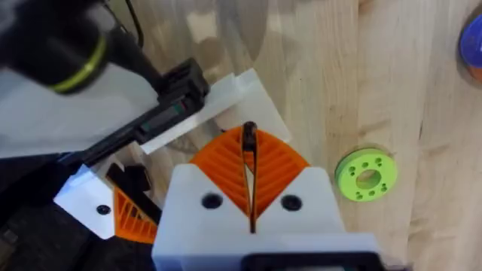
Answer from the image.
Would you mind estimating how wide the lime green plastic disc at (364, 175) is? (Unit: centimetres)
8.7
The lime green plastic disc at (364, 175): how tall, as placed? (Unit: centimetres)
2.0
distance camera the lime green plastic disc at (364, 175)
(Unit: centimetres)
42.7
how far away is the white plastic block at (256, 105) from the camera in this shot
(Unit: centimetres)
18.2
